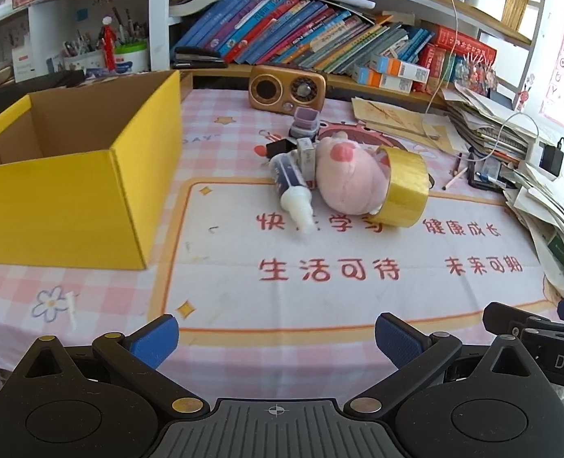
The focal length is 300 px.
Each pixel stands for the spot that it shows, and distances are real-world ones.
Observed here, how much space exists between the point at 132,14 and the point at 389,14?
2.353 ft

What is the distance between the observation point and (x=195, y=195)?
0.326 m

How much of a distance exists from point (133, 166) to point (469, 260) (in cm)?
34.5

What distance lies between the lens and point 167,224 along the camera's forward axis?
0.287 meters

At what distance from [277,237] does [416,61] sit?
671 mm

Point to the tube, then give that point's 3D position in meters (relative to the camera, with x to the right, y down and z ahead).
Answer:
[290, 187], at (0.009, -0.041, 0.299)

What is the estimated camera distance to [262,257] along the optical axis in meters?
0.270

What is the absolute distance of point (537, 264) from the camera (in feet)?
1.012

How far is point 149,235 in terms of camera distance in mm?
252

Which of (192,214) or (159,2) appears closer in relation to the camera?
(192,214)

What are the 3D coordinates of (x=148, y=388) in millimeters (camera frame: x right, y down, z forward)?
(-33, 39, 63)

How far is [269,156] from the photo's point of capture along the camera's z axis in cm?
39.5

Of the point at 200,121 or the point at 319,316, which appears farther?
the point at 200,121

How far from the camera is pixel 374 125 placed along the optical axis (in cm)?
53.6

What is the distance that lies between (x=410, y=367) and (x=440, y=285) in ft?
0.750

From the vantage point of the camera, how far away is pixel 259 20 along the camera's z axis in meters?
0.584

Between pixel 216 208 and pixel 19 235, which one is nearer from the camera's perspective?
pixel 19 235

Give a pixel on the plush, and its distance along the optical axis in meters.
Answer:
(348,177), 0.282 meters

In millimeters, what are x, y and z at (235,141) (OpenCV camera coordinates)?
(-66, -127, 427)
